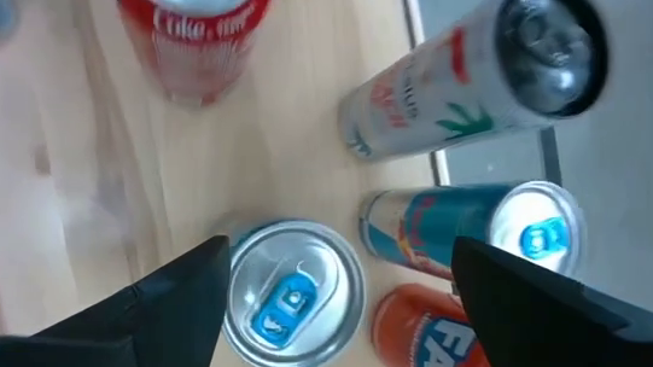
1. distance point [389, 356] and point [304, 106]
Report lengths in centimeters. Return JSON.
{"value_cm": 17.7}
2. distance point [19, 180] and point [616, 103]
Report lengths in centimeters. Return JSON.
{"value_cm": 199.4}
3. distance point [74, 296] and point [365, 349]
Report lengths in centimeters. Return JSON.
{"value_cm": 20.8}
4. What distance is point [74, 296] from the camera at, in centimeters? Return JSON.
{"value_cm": 26.4}
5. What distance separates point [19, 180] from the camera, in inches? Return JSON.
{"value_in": 10.1}
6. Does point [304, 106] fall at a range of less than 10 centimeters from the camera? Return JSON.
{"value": false}
